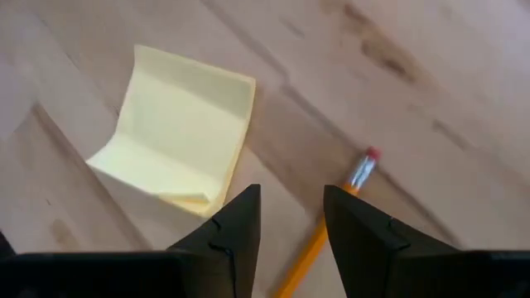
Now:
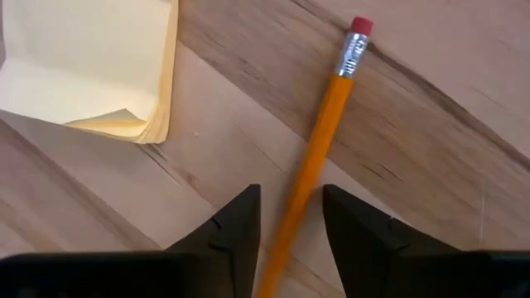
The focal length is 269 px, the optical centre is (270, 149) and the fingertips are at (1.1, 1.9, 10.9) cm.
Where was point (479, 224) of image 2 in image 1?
out of view
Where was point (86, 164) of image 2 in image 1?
[158, 227]
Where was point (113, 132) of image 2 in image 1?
[187, 207]
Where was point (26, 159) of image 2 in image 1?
[103, 207]
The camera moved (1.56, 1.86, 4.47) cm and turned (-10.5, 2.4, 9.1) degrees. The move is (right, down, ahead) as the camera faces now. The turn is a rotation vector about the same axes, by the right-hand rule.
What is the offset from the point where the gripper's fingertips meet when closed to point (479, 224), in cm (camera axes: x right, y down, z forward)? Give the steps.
Same point in image 1: out of view, so can't triangulate
Depth ~ 9.5 cm
Right of the camera = (x - centre x) * depth / focal length = (479 - 270) * 9.5 / 269 = 7.4 cm
Down from the camera = (y - centre y) * depth / focal length = (224 - 149) * 9.5 / 269 = 2.6 cm
From the fingertips = (right, down, depth) - fingertips = (7.4, 2.6, 9.5) - (1.1, 1.9, 10.9) = (6.3, 0.7, -1.4) cm
Between the fingers? no
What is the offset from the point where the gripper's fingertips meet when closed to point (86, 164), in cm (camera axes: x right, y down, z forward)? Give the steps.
Same point in image 1: (158, 227)
Lens distortion: small
Corrected for the turn = (158, 227) rotated by (10.5, -2.4, -9.1) degrees = (159, 194)
Shift in x = 159 - 86 = 73 px
Pixels from centre = 159 - 270 = -111 px
Depth = (focal length * move right - pixels from centre * move ahead) / shift = (269 * 1.56 - (-111) * 4.47) / 73 = (419.64 - (-496.17)) / 73 = 915.81 / 73 = 12.5 cm
Right of the camera = (x - centre x) * depth / focal length = (86 - 270) * 12.5 / 269 = -8.6 cm
Down from the camera = (y - centre y) * depth / focal length = (164 - 149) * 12.5 / 269 = 0.7 cm
From the fingertips = (right, down, depth) - fingertips = (-8.6, 0.7, 12.5) - (1.1, 1.9, 10.9) = (-9.7, -1.2, 1.6) cm
Between the fingers? no
